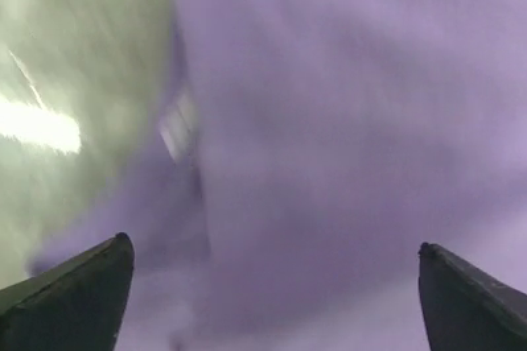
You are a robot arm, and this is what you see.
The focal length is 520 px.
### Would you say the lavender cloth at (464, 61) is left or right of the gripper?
Right, judging by the image.

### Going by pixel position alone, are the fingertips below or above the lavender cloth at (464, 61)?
In the camera image, the fingertips are below the lavender cloth at (464, 61).

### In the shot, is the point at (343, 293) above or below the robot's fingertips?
In the shot, the point at (343, 293) is below the robot's fingertips.

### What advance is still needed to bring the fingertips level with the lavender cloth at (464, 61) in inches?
Approx. 3.2 inches.

